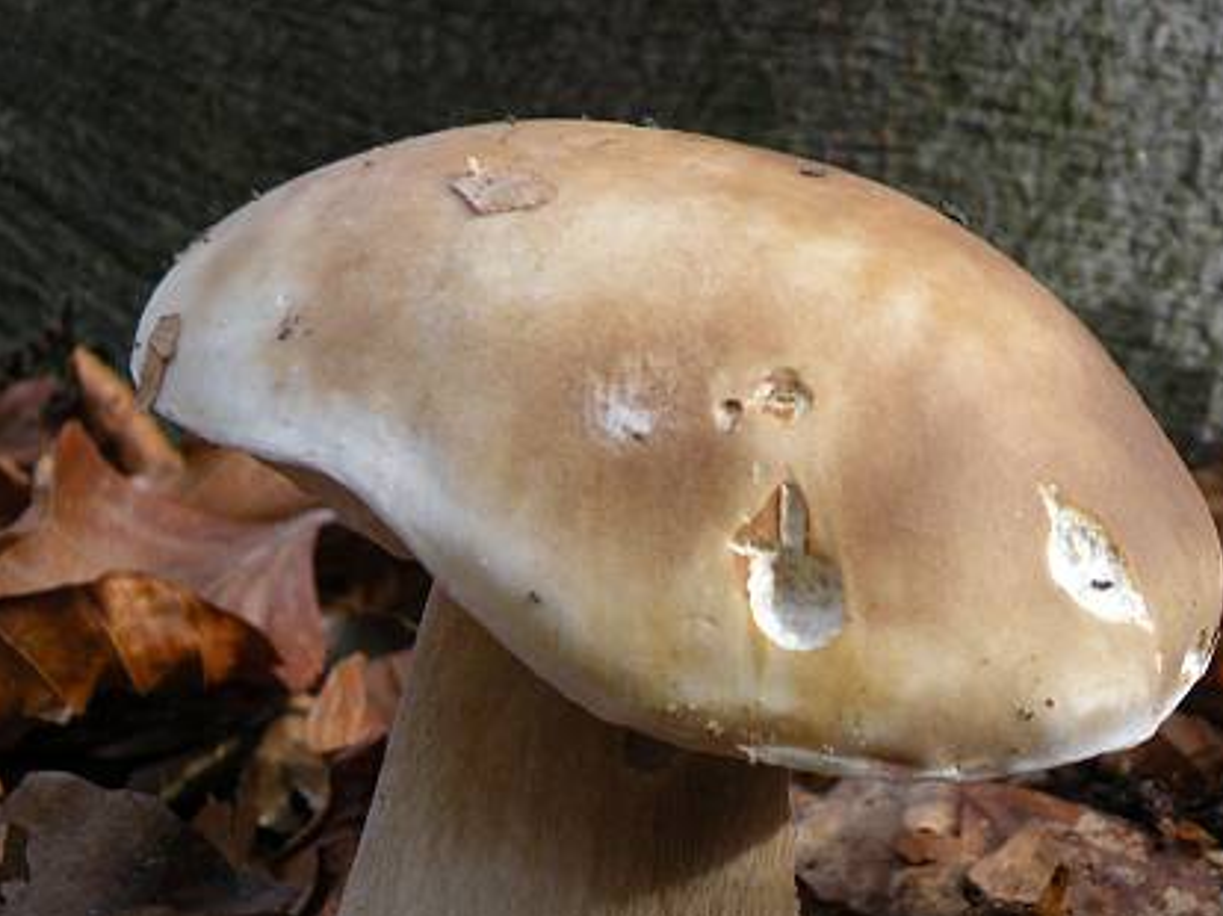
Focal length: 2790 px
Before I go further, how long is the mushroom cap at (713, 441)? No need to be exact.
106 millimeters.
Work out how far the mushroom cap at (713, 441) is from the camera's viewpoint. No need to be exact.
270 millimeters.
